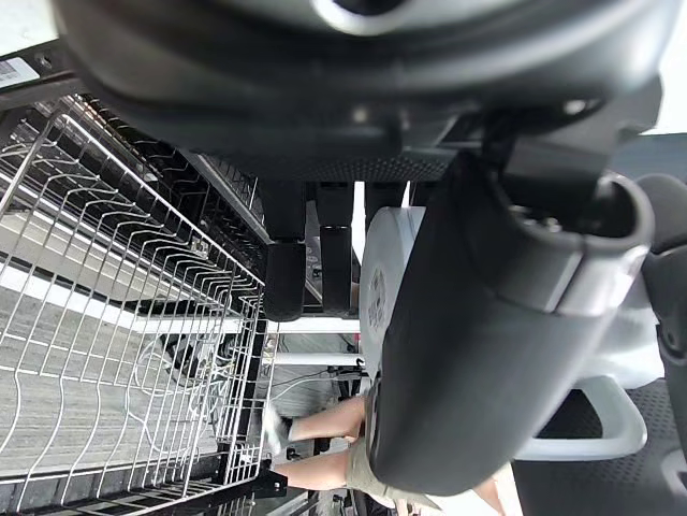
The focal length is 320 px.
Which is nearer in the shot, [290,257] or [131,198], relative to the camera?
[290,257]

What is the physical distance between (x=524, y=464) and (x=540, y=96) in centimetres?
14.3

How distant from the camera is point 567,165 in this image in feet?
0.148

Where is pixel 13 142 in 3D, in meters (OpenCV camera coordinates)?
(-0.282, -0.107, 0.253)

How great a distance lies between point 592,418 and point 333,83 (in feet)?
0.512

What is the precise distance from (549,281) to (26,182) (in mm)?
406

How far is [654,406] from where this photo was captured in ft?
0.418

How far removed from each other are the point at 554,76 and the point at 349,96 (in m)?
0.025

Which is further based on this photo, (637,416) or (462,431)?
(637,416)

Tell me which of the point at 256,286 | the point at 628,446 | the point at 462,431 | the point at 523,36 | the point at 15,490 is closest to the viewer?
the point at 523,36

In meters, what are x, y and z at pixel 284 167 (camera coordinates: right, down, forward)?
(-0.017, -0.025, 0.074)

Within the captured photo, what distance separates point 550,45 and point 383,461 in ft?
0.259

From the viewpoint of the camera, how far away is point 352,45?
38 millimetres

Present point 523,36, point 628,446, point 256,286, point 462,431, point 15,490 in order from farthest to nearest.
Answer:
1. point 256,286
2. point 15,490
3. point 628,446
4. point 462,431
5. point 523,36

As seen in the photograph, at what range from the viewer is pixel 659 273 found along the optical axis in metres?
0.104

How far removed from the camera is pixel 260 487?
1.650 ft

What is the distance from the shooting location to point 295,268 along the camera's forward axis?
14.9 cm

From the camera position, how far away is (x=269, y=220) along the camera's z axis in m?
0.138

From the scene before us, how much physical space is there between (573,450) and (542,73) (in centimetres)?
13.5

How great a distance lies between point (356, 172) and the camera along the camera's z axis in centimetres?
8.0

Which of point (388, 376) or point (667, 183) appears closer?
point (388, 376)

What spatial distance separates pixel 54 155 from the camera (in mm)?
280

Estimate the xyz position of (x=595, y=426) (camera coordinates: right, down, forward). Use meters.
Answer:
(0.094, 0.061, 0.128)
